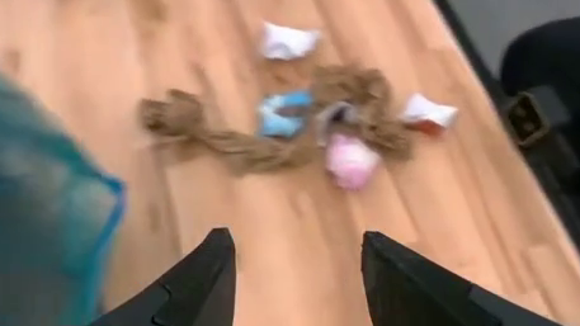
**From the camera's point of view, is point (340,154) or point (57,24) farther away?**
point (57,24)

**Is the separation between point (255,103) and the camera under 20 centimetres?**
no

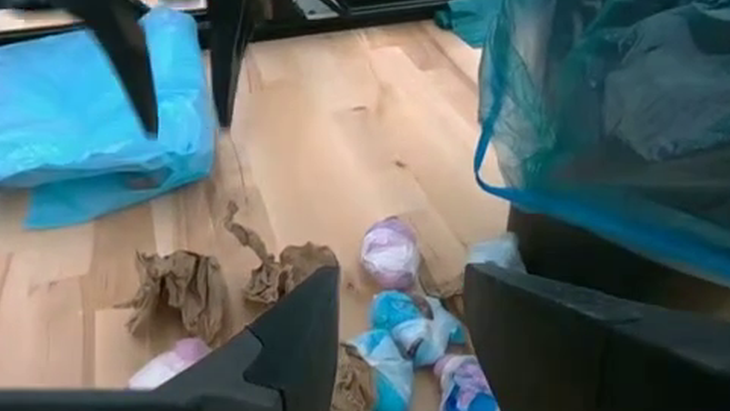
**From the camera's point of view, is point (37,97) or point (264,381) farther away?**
point (37,97)

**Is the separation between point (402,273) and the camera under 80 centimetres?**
yes

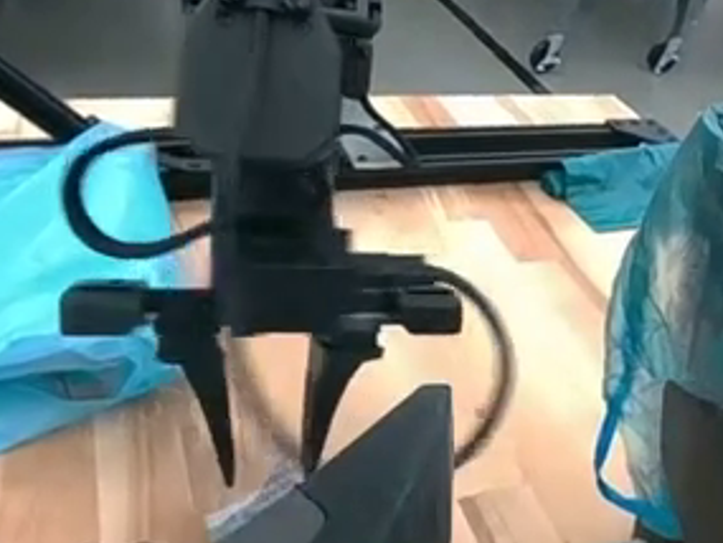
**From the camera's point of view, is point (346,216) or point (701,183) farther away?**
point (346,216)

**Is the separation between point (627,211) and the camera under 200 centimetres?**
yes

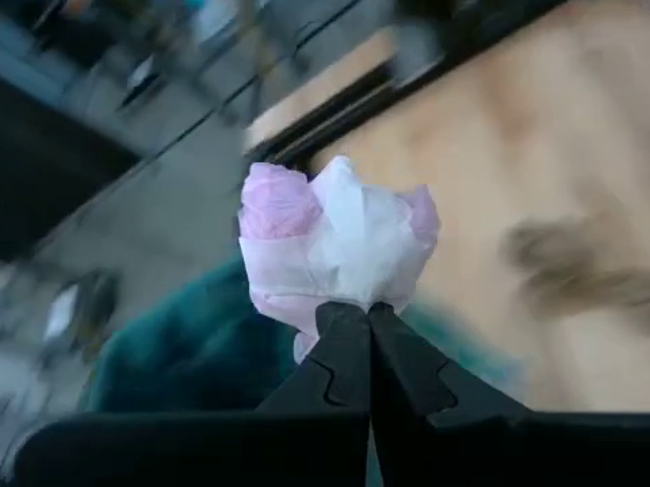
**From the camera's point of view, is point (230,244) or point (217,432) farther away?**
point (230,244)

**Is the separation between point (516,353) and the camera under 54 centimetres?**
yes

